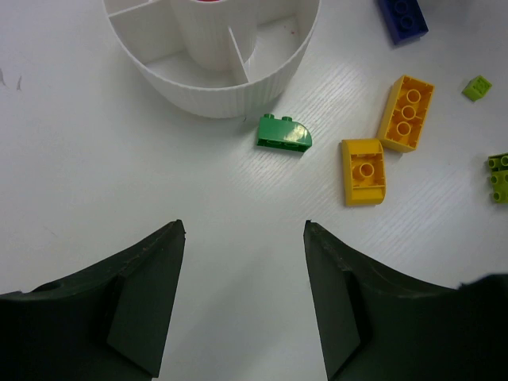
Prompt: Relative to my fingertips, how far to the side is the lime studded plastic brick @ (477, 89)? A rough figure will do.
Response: Probably 22cm right.

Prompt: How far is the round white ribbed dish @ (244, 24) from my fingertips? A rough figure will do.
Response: 15cm away.

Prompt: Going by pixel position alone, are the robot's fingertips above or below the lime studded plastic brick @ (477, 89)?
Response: In the image, the robot's fingertips are below the lime studded plastic brick @ (477, 89).

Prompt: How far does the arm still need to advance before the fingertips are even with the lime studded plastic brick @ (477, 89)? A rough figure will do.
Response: 18cm more.

